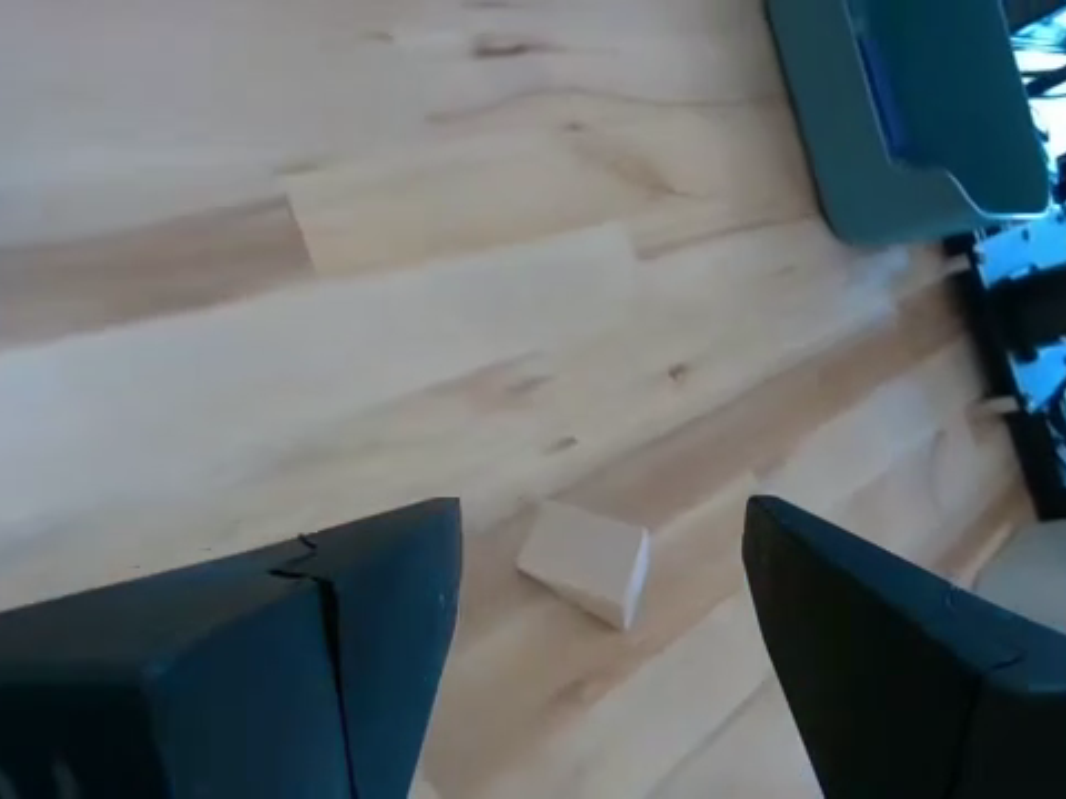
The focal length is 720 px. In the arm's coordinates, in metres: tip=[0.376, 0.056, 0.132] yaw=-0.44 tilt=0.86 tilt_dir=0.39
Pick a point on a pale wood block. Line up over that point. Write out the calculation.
Pale wood block: pixel (585, 562)
Going straight down, the gripper lands at: (293, 557)
Gap right in the image ≈ 0.098 m
Gap up in the image ≈ 0.001 m
Image right, in the arm's axes = (cos(yaw), sin(yaw)) = (cos(-0.44), sin(-0.44)) = (0.905, -0.426)
Image up, in the arm's axes = (-sin(yaw), cos(yaw)) = (0.426, 0.905)
Move = gap right · image right + gap up · image up = 0.098 · (0.905, -0.426) + 0.001 · (0.426, 0.905) = (0.089, -0.041) m
Target = tip + move = (0.376, 0.056) + (0.089, -0.041) = (0.465, 0.015) m
Distance to move = √(0.089² + (-0.041)²) = 0.098 m
Lined up already (within 0.02 m)? 0.098 ≥ 0.02, so no
